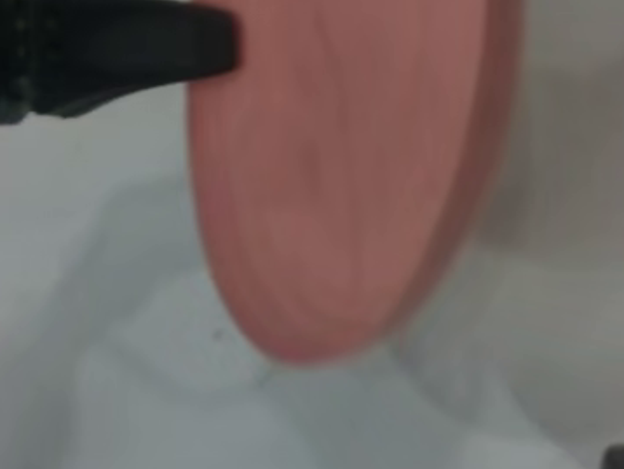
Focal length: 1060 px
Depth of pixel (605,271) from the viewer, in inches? Estimated at 15.6 inches.
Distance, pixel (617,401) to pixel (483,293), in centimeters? The distance is about 8.0 centimeters.
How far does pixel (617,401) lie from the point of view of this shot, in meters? Its depth is about 0.371 meters.
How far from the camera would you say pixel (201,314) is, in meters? Its depth is about 0.555 meters.
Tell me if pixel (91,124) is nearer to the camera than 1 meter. yes
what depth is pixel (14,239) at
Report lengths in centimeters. Its depth is about 72.2 centimeters.
